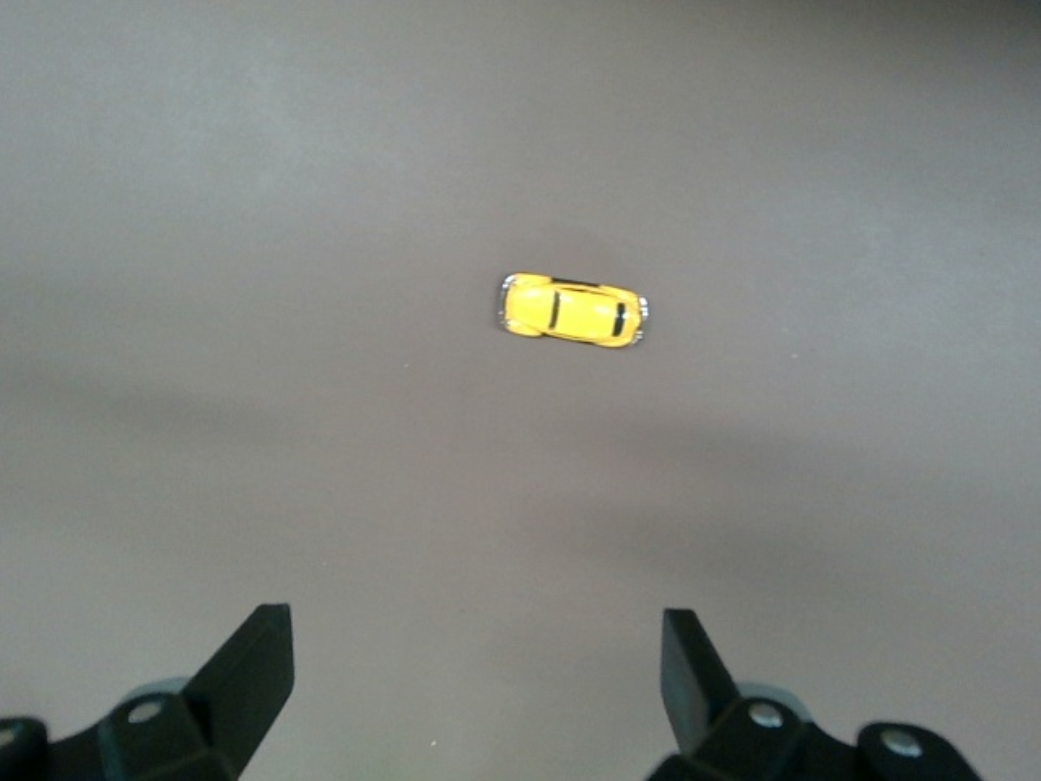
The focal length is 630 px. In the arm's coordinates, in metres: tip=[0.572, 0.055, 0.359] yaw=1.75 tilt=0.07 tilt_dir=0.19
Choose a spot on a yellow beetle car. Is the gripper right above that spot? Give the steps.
Yellow beetle car: at (540, 305)
Going straight down, the gripper lands at: (506, 382)
Error right in the image ≈ 0.027 m
Error up in the image ≈ 0.064 m
Image right, in the arm's axes = (cos(yaw), sin(yaw)) = (cos(1.75), sin(1.75)) = (-0.178, 0.984)
Image up, in the arm's axes = (-sin(yaw), cos(yaw)) = (-0.984, -0.178)
Move = error right · image right + error up · image up = 0.027 · (-0.178, 0.984) + 0.064 · (-0.984, -0.178) = (-0.068, 0.015) m
Target = tip + move = (0.572, 0.055) + (-0.068, 0.015) = (0.504, 0.070) m
Distance to move = √((-0.068)² + 0.015²) = 0.070 m
Lined up (within 0.02 m)? 0.070 ≥ 0.02, so no
